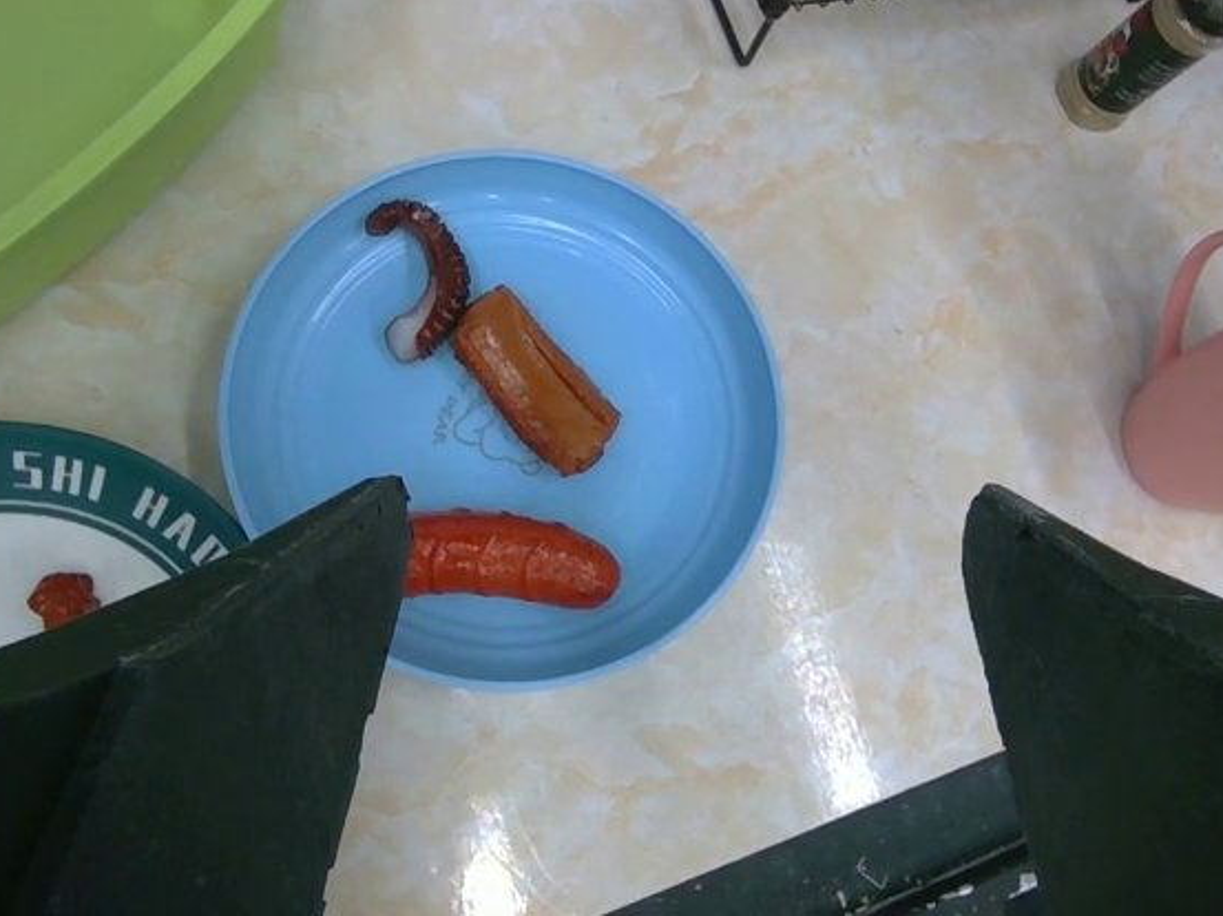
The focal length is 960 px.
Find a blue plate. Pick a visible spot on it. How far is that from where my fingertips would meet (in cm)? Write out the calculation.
Where the fingertips would meet: pixel (677, 509), depth: about 14.9 cm
Blue plate: pixel (339, 417), depth: about 34.3 cm
Ahead = object depth - fingertip depth = 34.3 - 14.9 = 19.4 cm
Right of the fingertips: about -12.2 cm
Down from the fingertips: about -0.8 cm
Total distance = sqrt(ahead^2 + right^2 + down^2) = sqrt(19.4^2 + (-12.2)^2 + (-0.8)^2) = 22.9 cm
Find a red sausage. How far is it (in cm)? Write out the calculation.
Position in the image: (507, 556)
Edges: (512, 596), (519, 516)
Span in pixels = sqrt((519 - 512)^2 + (596 - 516)^2) = 80 px
Physical span: about 2.7 cm
Depth = focal length * physical span / span in pixels = 960 * 2.7 / 80 = 32.4 cm
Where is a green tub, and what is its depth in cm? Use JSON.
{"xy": [7, 9], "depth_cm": 35.9}
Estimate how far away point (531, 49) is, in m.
0.41
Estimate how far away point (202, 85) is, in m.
0.29
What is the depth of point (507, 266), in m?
0.38
